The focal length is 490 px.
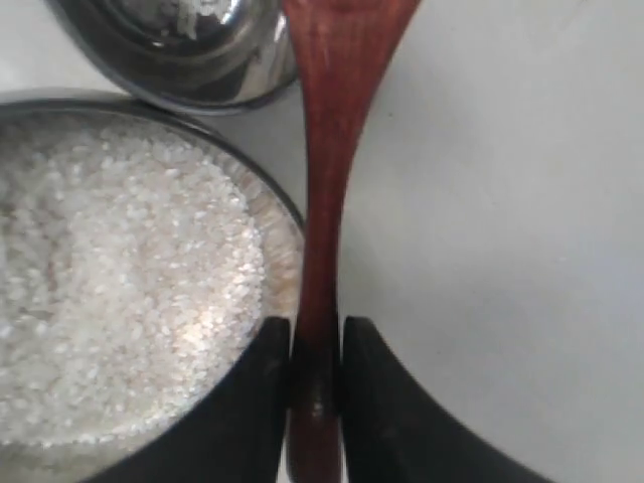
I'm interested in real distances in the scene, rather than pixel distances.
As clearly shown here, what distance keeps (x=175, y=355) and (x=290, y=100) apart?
0.110m

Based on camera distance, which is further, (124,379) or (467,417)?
(467,417)

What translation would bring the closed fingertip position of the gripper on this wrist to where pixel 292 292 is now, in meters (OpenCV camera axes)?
(-0.010, -0.005, 0.065)

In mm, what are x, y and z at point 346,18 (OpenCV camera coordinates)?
(5, -35, 86)

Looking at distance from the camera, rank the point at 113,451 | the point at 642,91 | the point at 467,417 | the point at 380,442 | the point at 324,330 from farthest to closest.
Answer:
the point at 467,417 > the point at 642,91 > the point at 113,451 > the point at 324,330 > the point at 380,442

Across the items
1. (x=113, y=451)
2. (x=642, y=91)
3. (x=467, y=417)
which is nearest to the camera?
(x=113, y=451)

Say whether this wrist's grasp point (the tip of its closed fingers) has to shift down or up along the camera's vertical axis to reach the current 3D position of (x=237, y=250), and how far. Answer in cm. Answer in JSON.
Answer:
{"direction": "up", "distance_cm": 2.1}

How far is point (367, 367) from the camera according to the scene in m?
0.091

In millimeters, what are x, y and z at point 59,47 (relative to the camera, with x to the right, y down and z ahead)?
(-87, -58, 168)

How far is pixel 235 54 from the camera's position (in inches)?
6.89

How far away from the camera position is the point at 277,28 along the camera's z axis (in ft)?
0.598

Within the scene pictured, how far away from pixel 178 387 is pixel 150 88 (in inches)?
4.59

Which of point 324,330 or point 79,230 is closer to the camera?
point 324,330

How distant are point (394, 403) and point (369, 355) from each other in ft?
0.053

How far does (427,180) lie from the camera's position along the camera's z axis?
0.817 ft

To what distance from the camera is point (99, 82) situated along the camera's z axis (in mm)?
176

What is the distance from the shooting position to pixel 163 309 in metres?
0.177

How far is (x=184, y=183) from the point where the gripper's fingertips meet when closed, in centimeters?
7.6

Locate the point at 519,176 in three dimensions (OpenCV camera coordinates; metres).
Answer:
(0.109, -0.024, 0.272)

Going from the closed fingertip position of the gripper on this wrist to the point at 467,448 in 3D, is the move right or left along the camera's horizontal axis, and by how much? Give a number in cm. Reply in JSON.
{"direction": "right", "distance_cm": 2.0}

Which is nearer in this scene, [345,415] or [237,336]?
[345,415]

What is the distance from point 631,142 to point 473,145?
116 mm

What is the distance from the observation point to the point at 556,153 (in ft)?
0.906

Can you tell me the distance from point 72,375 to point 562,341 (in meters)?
0.310

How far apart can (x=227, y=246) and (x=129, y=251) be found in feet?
0.108

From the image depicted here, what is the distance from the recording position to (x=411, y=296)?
0.276 meters

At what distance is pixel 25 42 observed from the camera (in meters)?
0.164
